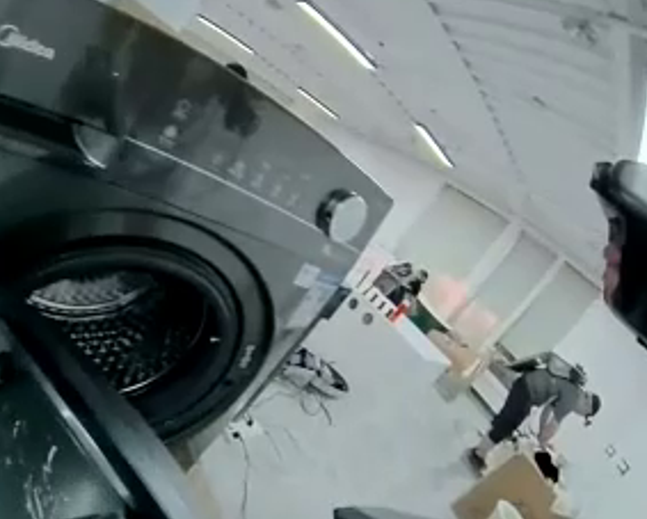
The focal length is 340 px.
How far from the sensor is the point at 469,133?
189.21 inches

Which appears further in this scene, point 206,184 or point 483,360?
point 483,360

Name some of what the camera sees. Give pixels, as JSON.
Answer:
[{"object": "drum", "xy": [113, 318]}]

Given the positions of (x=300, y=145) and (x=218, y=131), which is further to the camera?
(x=300, y=145)

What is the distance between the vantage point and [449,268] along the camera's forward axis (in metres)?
6.492

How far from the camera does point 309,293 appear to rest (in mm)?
530

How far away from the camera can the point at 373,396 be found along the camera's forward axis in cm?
273.9

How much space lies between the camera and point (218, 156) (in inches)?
13.07

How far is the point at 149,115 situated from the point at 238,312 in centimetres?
28.9

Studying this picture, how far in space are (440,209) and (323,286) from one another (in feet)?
21.876

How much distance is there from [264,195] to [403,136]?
6.473 m

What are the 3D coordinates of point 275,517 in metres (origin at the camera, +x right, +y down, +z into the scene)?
(-0.153, 1.086, 1.191)

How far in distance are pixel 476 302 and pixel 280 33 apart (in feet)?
17.174

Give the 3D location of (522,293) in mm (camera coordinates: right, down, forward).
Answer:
(3360, 447, 5750)

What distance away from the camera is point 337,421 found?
84.08 inches

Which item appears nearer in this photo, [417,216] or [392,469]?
[392,469]

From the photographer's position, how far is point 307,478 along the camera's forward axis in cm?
150.8

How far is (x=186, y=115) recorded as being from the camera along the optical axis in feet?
0.968
